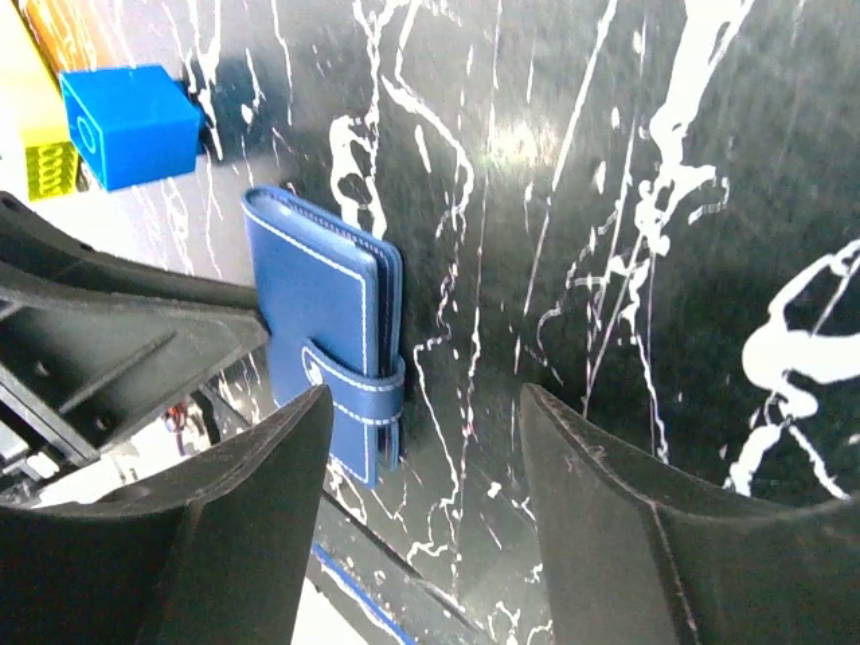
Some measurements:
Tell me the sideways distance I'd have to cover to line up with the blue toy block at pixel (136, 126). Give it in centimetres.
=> Left: 10.9 centimetres.
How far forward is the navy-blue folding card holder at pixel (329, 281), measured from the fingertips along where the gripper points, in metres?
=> 0.041 metres.
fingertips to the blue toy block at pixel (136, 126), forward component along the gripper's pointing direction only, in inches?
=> 4.0 inches.
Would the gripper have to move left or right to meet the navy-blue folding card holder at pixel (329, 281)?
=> Left.
